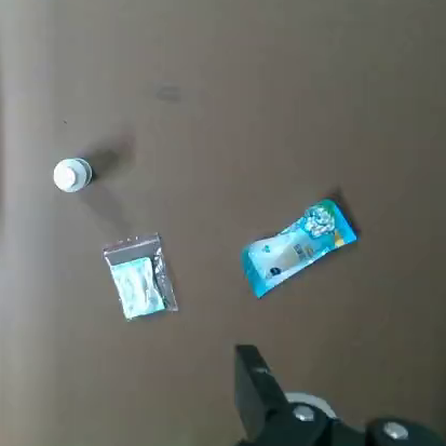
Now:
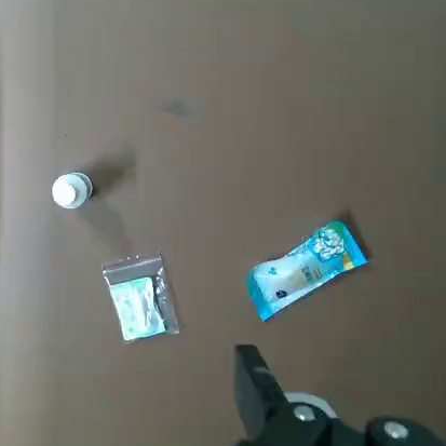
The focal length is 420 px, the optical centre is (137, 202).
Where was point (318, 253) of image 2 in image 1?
[309, 231]
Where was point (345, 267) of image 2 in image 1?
[335, 244]
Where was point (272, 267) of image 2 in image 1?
[266, 245]
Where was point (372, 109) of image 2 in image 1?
[359, 91]
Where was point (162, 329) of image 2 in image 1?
[161, 307]
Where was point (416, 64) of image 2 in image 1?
[401, 46]
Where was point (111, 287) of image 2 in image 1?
[112, 268]
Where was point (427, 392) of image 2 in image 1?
[416, 363]
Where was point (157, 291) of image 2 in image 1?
[155, 270]
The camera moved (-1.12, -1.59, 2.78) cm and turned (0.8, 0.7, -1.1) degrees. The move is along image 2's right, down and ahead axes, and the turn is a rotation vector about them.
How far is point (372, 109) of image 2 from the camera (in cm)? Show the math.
Match in image 1: (359, 91)
Lens distortion: small
Corrected for the turn = (359, 91) rotated by (-0.8, -0.7, 1.1) degrees = (354, 102)
Shift in x = 354 - 372 = -18 px
Pixels from centre = 354 - 137 = 217 px
Depth = (focal length × move right - pixels from centre × move ahead) / shift = (420 × (-1.12) - 217 × 2.78) / (-18) = (-470.4 - 603.26) / (-18) = -1073.66 / (-18) = 59.6 cm
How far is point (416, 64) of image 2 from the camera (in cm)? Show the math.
Match in image 1: (401, 46)
Lens distortion: small
Corrected for the turn = (401, 46) rotated by (-0.8, -0.7, 1.1) degrees = (395, 59)
Shift in x = 395 - 416 = -21 px
Pixels from centre = 395 - 137 = 258 px
Depth = (focal length × move right - pixels from centre × move ahead) / shift = (420 × (-1.12) - 258 × 2.78) / (-21) = (-470.4 - 717.24) / (-21) = -1187.64 / (-21) = 56.6 cm
